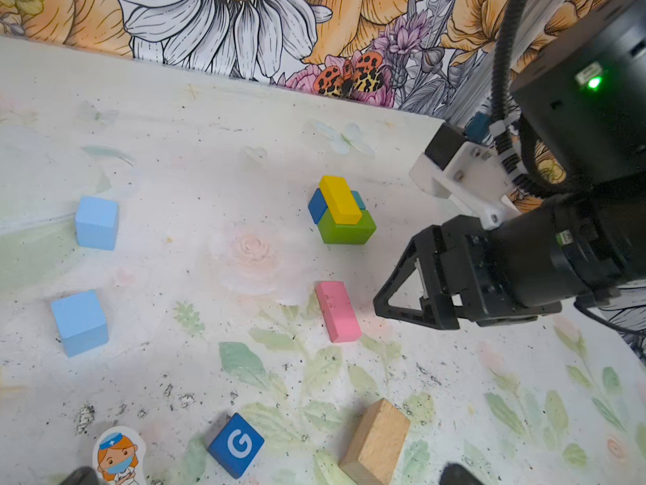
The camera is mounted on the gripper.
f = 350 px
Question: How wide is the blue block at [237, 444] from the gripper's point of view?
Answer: approximately 1.2 in

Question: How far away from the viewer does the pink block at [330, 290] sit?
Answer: approximately 14.3 in

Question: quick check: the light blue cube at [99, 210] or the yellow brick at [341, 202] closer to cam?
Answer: the light blue cube

